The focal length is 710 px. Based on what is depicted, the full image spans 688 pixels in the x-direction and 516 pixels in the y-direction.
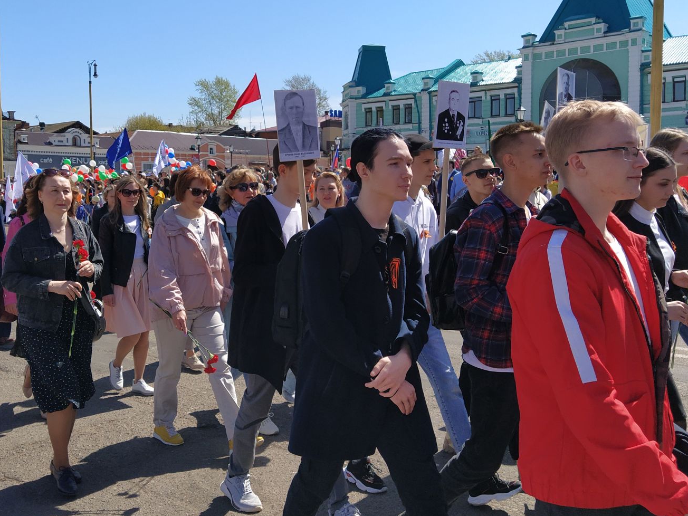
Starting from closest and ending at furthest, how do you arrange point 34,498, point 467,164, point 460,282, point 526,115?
point 460,282 → point 34,498 → point 467,164 → point 526,115

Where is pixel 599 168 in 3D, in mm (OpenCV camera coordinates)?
(734, -262, 2111)

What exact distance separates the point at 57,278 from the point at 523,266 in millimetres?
3282

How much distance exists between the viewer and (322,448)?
288 centimetres

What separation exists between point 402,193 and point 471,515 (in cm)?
203

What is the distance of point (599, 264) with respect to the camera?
202cm

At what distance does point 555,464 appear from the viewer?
82.0 inches

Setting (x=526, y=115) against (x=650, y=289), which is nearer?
(x=650, y=289)

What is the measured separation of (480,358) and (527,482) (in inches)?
48.0

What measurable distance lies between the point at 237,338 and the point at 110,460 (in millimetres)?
1453

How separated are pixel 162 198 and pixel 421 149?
6.23 meters

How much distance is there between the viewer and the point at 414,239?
3202 mm

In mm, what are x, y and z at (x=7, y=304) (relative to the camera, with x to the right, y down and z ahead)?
(-2772, 383, 5690)

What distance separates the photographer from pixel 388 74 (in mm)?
59947

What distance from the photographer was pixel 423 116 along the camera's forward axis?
54.9 m

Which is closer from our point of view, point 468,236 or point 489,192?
point 468,236

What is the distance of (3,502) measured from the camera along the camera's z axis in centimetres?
412

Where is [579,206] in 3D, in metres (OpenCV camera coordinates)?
(0.67, -0.15, 2.10)

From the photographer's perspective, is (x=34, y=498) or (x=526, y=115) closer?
(x=34, y=498)

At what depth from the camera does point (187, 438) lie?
17.1ft

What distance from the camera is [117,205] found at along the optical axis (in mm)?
6408

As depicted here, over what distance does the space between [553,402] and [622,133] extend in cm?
79

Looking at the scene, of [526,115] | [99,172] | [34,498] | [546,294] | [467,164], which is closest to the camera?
[546,294]
